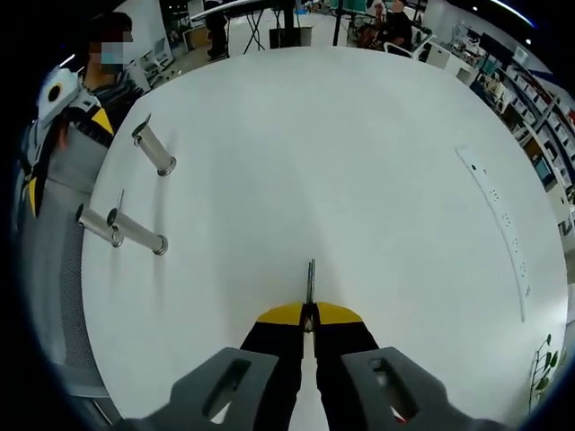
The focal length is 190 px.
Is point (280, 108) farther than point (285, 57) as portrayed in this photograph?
No

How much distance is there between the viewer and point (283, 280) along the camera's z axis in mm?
129

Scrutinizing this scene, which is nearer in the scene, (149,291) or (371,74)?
(149,291)

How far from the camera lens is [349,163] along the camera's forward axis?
0.171 metres

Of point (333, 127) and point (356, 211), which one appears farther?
point (333, 127)

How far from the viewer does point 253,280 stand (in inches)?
5.04

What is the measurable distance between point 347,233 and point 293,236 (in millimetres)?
41

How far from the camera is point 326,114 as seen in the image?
20.4 centimetres

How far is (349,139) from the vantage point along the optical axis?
7.30 inches

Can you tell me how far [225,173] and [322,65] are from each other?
301 mm

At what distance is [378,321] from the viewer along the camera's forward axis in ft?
0.378

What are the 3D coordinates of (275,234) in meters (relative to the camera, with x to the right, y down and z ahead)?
(-0.018, 0.012, 0.142)

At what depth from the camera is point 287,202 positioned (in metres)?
0.154

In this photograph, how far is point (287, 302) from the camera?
0.401ft

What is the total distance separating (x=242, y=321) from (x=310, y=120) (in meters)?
0.209

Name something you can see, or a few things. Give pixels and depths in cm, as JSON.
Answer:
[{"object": "cotter pin", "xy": [311, 282], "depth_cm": 12.7}]

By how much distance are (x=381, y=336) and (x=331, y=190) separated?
124 millimetres

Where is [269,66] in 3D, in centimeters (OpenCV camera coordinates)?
(-5.9, -29.4, 27.6)
